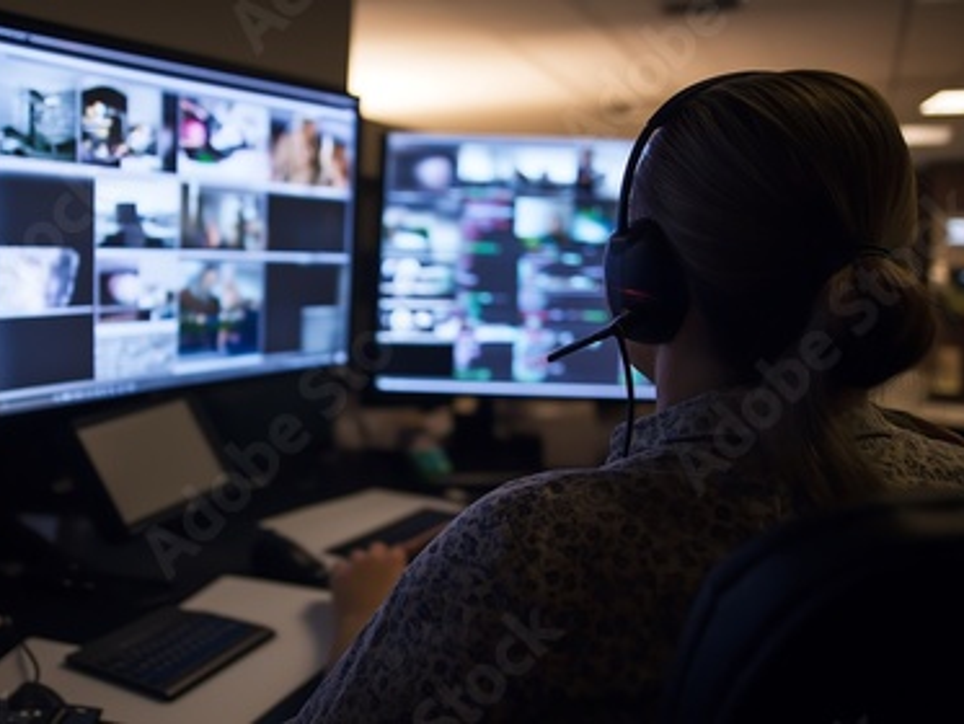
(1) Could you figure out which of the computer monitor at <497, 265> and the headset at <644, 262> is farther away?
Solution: computer monitor
